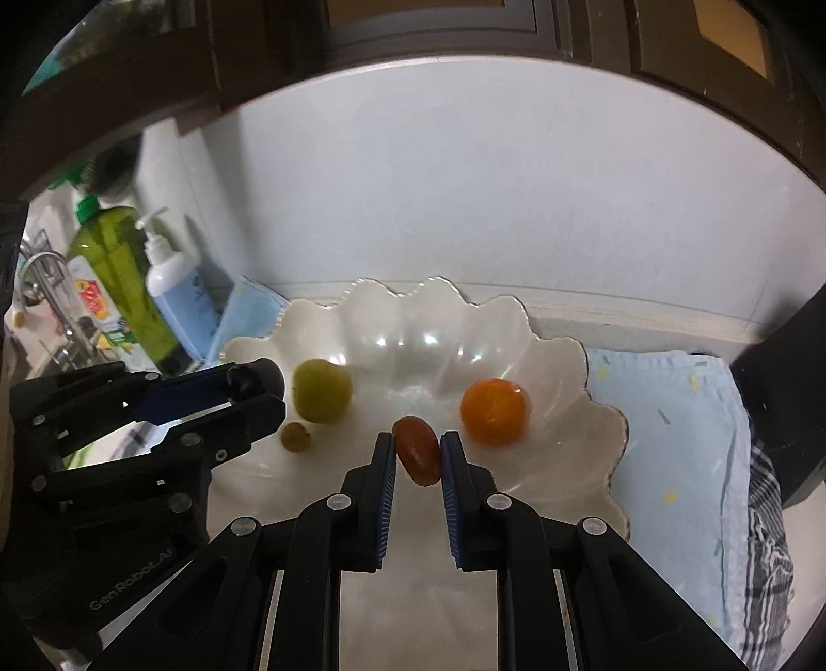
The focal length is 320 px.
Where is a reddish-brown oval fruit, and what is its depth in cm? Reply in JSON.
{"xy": [417, 443], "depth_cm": 11.4}
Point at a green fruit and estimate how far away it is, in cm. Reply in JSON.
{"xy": [322, 385], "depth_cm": 21.4}
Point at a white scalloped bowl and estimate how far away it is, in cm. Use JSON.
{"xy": [414, 350], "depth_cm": 25.8}
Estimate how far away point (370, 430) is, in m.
0.232
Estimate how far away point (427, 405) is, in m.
0.240
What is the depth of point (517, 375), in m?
0.215
